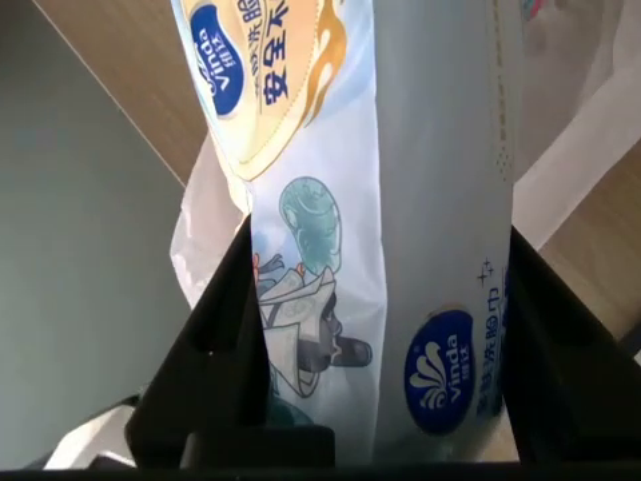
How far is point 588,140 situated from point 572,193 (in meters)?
0.037

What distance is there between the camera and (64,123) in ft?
3.399

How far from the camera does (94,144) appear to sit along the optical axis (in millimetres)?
1015

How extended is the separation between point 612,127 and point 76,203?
3.423 ft

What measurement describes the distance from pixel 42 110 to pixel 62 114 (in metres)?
0.057

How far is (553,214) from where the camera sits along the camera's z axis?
0.879 feet

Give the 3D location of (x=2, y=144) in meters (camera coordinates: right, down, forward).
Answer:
(-0.765, -0.230, 1.061)

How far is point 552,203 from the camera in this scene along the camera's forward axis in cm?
26.9

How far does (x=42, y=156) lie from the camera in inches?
40.78

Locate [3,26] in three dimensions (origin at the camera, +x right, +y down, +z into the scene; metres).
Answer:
(-0.796, -0.539, 1.106)

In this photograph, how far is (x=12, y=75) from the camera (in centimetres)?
108.1

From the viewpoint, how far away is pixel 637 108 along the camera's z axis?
0.882 feet

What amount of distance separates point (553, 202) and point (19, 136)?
1190 millimetres

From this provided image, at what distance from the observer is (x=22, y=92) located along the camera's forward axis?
106.9 centimetres

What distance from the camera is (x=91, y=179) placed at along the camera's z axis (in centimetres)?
100.6

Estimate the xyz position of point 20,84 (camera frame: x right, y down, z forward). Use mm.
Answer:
(-730, -380, 1072)
